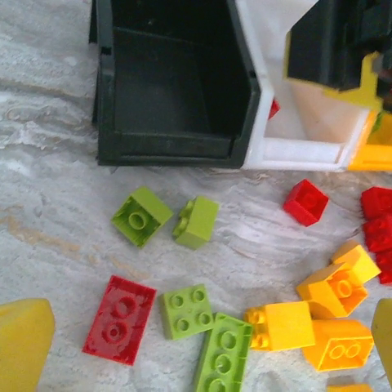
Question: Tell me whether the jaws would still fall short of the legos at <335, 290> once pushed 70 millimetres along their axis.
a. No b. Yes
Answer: b.

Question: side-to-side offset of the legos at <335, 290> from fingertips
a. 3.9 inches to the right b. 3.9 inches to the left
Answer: a.

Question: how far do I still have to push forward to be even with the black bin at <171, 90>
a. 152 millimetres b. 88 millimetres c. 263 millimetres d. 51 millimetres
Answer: c.

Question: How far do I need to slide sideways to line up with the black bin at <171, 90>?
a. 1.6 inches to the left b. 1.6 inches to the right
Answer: a.

